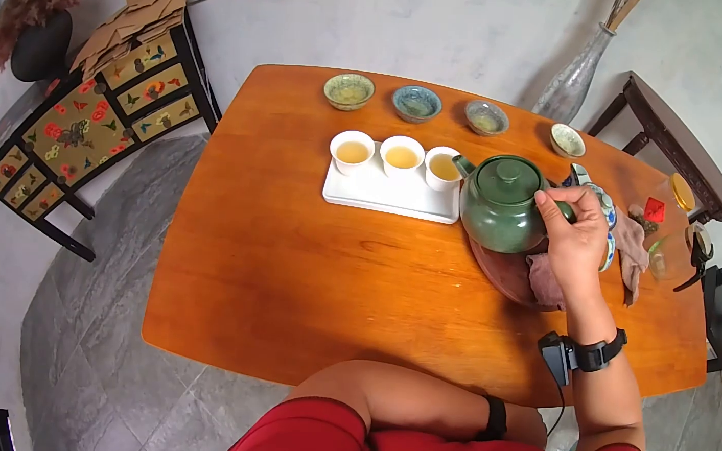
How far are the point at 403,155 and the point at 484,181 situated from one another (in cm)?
13.7

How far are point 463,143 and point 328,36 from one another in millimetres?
887

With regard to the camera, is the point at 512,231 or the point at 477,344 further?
the point at 477,344

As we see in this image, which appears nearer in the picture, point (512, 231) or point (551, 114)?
point (512, 231)

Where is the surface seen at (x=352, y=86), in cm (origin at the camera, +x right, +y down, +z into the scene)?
(-2.1, -26.3, 55.7)

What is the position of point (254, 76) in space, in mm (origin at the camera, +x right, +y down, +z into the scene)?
(-237, -327, 605)

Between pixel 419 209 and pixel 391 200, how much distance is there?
44mm

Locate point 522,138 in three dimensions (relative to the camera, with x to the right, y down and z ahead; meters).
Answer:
(0.323, -0.188, 0.567)

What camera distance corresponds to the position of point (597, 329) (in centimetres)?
25.5

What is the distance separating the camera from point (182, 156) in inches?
57.55

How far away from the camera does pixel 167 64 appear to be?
70.3cm

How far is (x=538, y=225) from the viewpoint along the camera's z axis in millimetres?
325

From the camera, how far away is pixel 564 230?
0.27 m

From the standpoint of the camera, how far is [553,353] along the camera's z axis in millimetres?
291

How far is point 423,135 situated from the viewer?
541mm

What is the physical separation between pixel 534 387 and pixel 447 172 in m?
0.35

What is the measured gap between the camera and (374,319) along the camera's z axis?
397mm

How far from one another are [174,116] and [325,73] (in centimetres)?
56.5

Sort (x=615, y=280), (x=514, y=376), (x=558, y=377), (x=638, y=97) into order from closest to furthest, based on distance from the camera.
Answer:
(x=558, y=377), (x=514, y=376), (x=615, y=280), (x=638, y=97)

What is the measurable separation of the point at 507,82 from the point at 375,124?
1.12 meters

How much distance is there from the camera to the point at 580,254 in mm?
257

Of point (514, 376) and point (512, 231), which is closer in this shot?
point (512, 231)

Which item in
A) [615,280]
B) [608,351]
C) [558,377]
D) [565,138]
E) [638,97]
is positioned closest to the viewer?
[608,351]
